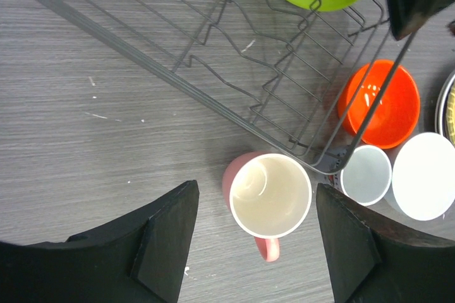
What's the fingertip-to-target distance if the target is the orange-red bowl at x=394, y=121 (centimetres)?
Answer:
29.5 centimetres.
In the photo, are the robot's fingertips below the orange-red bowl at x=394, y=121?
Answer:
Yes.
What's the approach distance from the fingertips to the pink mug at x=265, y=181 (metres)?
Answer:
0.118 metres.
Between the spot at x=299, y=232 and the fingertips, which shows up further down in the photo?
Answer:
The spot at x=299, y=232.
